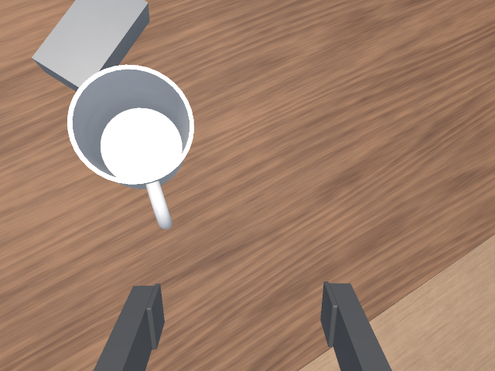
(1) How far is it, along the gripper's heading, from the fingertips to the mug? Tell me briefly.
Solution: Approximately 0.206 m.
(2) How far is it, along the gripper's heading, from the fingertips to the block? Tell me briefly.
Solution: Approximately 0.202 m.
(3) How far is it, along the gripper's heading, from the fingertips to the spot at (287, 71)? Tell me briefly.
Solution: Approximately 0.269 m.
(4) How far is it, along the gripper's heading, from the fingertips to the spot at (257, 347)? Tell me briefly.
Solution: Approximately 0.149 m.
